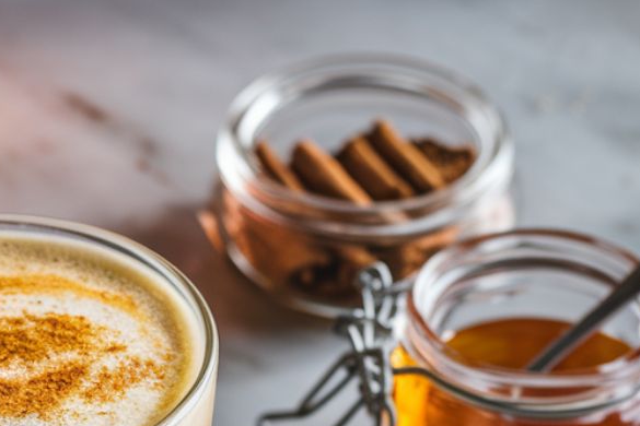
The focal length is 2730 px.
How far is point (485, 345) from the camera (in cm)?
58.8
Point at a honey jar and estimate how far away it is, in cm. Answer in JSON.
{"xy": [524, 418], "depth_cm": 55.1}
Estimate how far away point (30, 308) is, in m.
0.502
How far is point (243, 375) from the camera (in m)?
0.623
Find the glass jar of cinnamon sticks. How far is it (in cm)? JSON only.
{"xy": [357, 175], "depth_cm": 64.8}
